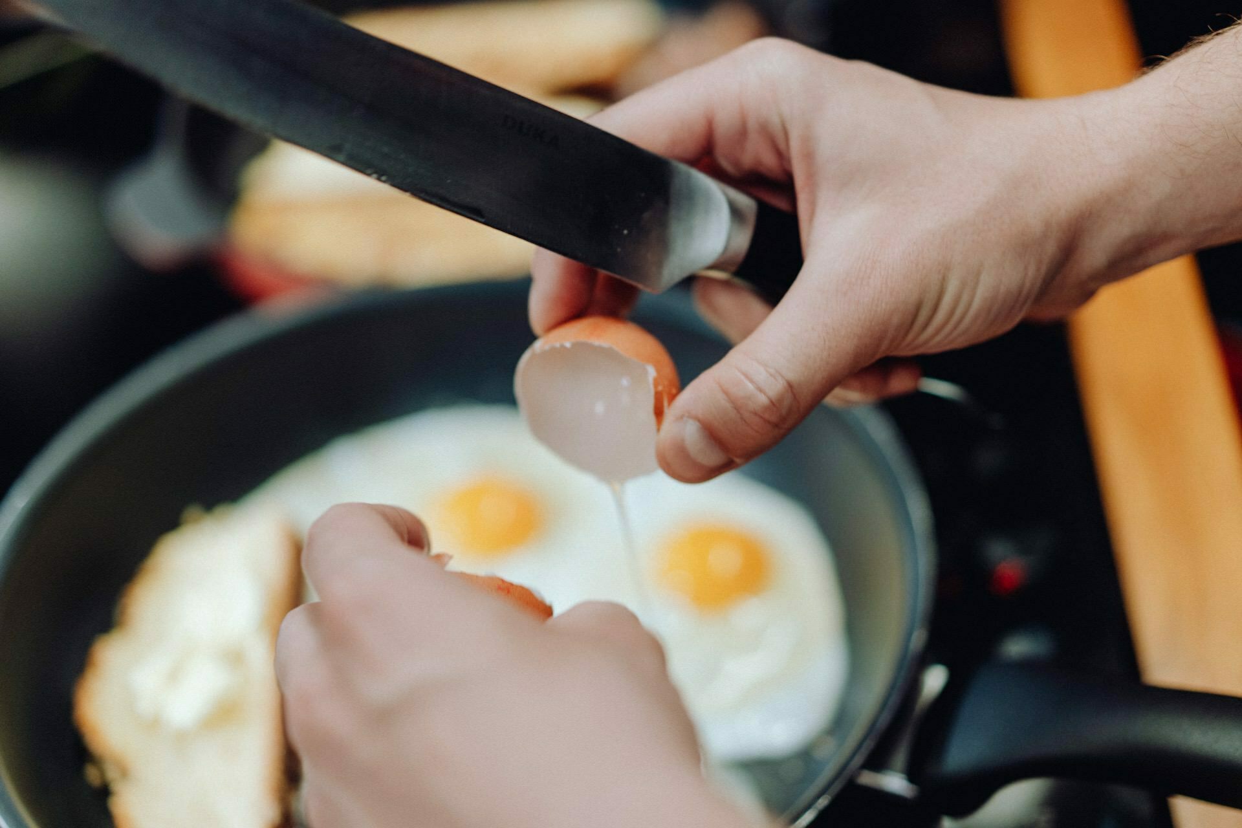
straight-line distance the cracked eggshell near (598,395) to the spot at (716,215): 5.7 centimetres.
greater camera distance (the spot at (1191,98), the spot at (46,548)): The spot at (46,548).
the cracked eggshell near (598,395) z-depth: 31.0 centimetres.
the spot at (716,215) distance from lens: 28.1 centimetres.
